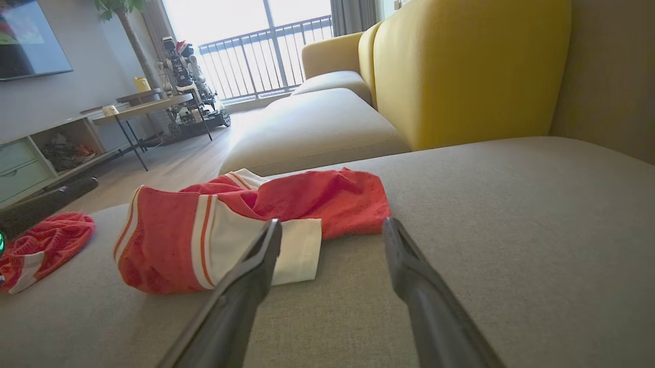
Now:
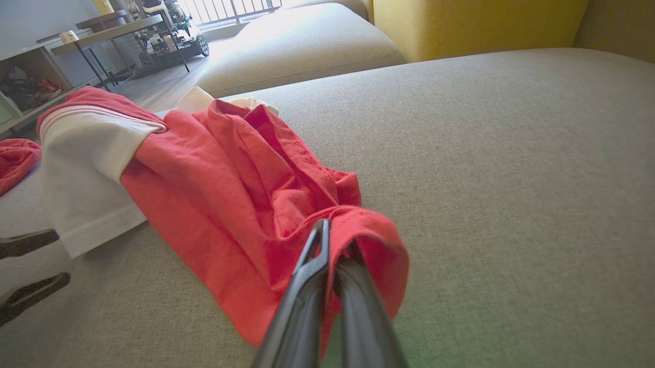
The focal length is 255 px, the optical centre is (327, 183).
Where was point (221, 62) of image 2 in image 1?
[248, 142]
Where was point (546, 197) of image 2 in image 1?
[517, 285]
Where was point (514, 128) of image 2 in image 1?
[493, 222]
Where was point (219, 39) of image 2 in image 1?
[239, 111]
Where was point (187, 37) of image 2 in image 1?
[212, 110]
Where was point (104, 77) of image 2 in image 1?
[135, 143]
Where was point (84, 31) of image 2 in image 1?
[122, 104]
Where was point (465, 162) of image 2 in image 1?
[454, 252]
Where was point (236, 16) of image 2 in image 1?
[256, 93]
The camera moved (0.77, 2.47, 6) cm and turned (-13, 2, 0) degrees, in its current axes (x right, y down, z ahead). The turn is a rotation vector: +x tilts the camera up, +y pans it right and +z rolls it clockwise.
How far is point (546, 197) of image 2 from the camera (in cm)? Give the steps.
In image 1: (517, 285)
Lens distortion: small
Without the rotation = (517, 285) rotated by (13, -2, 0) degrees = (493, 221)
Disparity in x = 493 - 546 = -53 px
Pixels from centre = 493 - 327 = 166 px
Depth = (focal length * move right - pixels from centre * move ahead) / disparity = (255 * 0.77 - 166 * 6) / (-53) = (196.35 - 996) / (-53) = -799.65 / (-53) = 15.1 cm
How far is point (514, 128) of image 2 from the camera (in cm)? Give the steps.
In image 1: (493, 222)
Lens distortion: small
Without the rotation = (493, 222) rotated by (13, -2, 0) degrees = (479, 164)
Disparity in y = 164 - 128 = 36 px
Pixels from centre = 164 - 183 = -19 px
Depth = (focal length * move down - pixels from centre * move ahead) / disparity = (255 * 2.47 - (-19) * 6) / 36 = (629.85 - (-114)) / 36 = 743.85 / 36 = 20.7 cm
